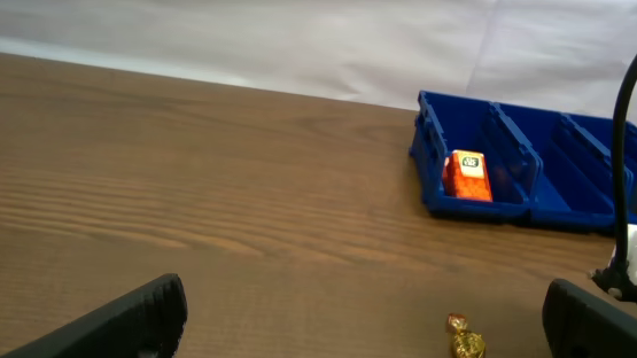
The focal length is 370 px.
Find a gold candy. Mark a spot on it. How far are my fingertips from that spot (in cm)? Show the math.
Where the fingertips would meet: pixel (357, 301), depth ≈ 9.6 cm
Gold candy: pixel (465, 341), depth ≈ 26.3 cm
Forward = object depth − fingertip depth = 26.3 − 9.6 = 16.7 cm
Right of the fingertips ≈ 7.7 cm
Down from the fingertips ≈ 9.0 cm
Distance = √(forward² + right² + down²) = √(16.7² + 7.7² + 9.0²) = 20.5 cm
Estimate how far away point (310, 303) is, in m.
0.285
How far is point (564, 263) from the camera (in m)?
0.363
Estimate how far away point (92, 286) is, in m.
0.269
